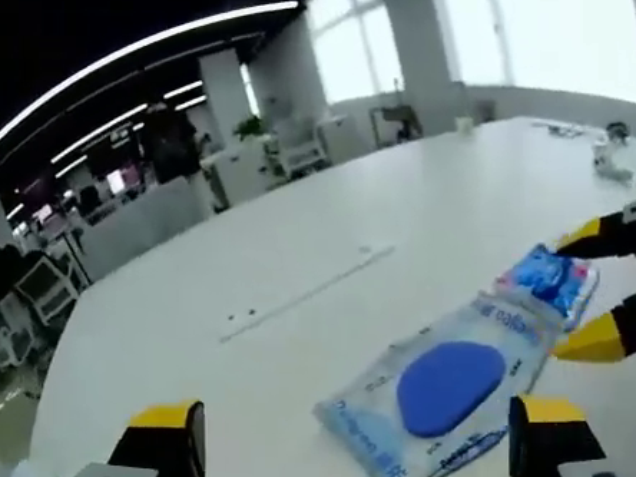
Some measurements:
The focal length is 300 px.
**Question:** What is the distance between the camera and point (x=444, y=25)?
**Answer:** 202.1 cm

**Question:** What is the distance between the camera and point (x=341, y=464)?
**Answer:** 19.3 cm

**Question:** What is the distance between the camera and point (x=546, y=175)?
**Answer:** 58.2 cm

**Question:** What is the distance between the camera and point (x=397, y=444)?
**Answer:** 19.0 cm

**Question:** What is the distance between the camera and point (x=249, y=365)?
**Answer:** 32.4 cm

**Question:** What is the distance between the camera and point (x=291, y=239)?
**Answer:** 59.9 cm

